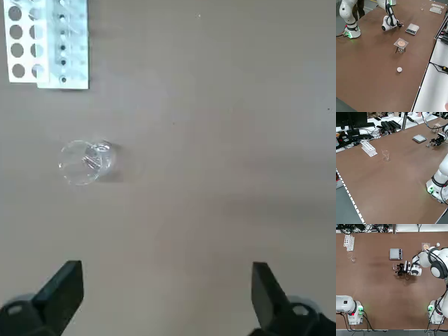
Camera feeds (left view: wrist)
Is the surface at 47,301 farther from the camera than the thin rod at pixel 70,25? no
How far does the surface at 170,199 lie from the point of view of this shot, in cm? 60.3 cm or so.
In this picture, how far from the camera is the surface at 212,201, in cm? About 59.3 cm.
From this vantage point, how far off is the surface at 224,272, in cm? It's about 61.1 cm away.
Based on this photo, what's the distance between the thin rod at pixel 70,25 and the surface at 249,0, in cm? About 34.3 cm apart.
The surface at 249,0 closer than 90 cm to the lens? yes
20 cm — is the surface at 128,30 closer than that to the camera? no
Work out how far the surface at 187,310 is from the camera's viewpoint. Report lengths in cm. Around 63.3 cm.
